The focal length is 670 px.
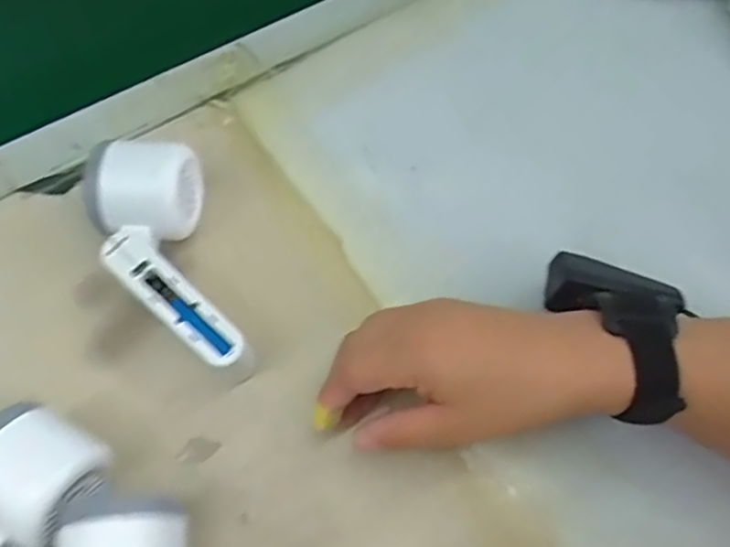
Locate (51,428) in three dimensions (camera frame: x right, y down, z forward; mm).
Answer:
(-157, 78, 334)

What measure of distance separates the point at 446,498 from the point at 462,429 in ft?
0.181

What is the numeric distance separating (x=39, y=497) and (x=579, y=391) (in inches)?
10.21

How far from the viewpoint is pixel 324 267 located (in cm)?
39.6

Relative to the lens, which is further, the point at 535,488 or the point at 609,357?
the point at 535,488

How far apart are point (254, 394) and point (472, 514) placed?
0.446ft

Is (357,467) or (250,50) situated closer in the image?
(357,467)

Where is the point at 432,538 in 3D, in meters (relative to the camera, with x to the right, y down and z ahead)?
(0.035, 0.137, 0.345)

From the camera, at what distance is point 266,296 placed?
1.291 ft

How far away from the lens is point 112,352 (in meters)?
0.384

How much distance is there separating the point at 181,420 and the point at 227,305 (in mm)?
71

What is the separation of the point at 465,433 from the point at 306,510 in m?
0.098

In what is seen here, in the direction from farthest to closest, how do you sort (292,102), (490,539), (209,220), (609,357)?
(292,102)
(209,220)
(490,539)
(609,357)

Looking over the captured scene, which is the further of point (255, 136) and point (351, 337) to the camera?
point (255, 136)

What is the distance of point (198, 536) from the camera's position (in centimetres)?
34.0

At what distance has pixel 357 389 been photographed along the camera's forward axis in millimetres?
329

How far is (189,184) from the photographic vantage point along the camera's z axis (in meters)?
0.402

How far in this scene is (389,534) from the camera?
345 millimetres

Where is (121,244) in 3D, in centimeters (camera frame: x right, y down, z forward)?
(-13.7, -1.6, 37.4)

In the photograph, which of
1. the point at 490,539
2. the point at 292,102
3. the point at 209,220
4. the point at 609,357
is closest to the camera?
the point at 609,357

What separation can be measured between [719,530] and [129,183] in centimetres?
36.5

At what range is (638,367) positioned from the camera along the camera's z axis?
0.308 meters

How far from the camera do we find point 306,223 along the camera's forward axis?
41.0cm
